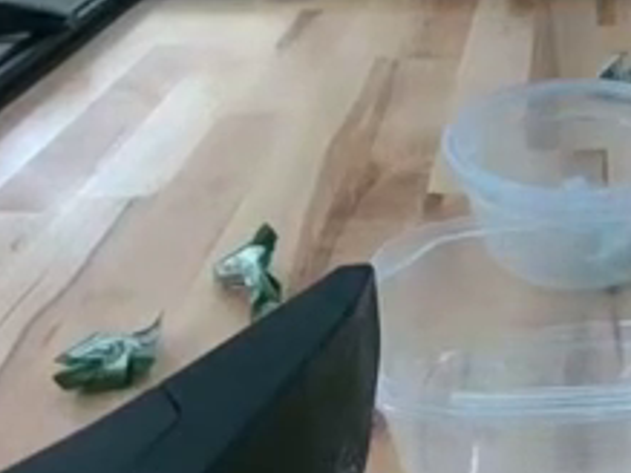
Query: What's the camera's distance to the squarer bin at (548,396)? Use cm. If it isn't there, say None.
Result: 29.2cm
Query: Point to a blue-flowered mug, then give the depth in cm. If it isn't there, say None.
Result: None
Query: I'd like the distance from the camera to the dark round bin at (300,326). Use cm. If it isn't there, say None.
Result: None
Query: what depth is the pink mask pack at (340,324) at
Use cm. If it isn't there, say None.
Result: None
